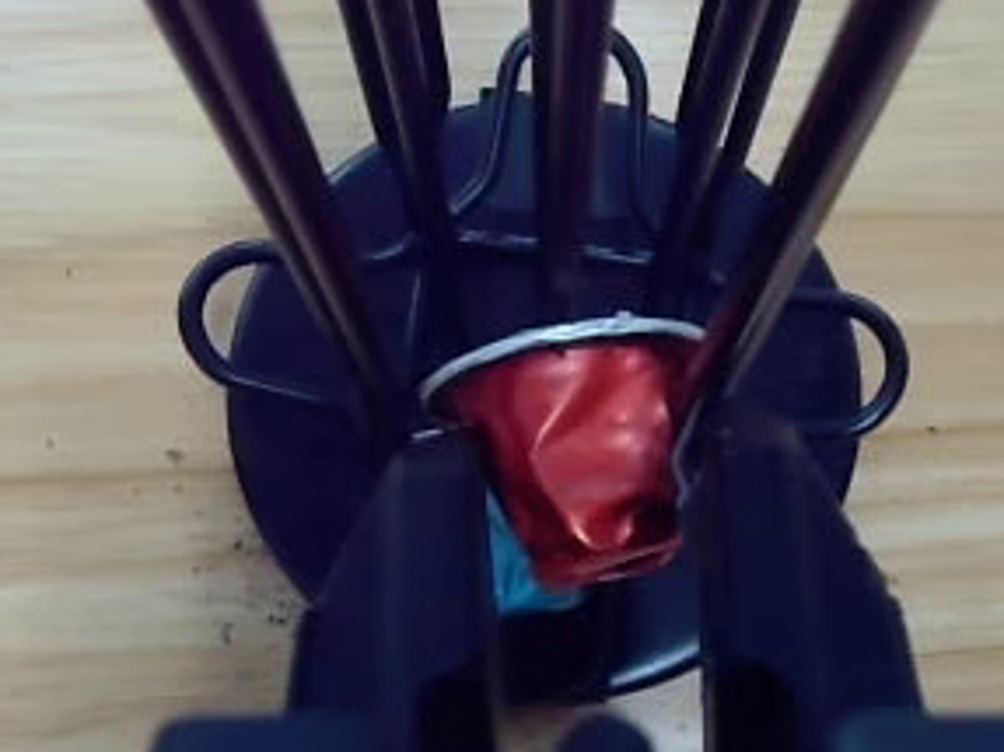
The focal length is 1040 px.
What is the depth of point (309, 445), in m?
0.174
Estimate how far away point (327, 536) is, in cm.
17.2
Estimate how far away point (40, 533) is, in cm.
17.6
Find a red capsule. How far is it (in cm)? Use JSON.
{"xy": [582, 421], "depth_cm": 11.5}
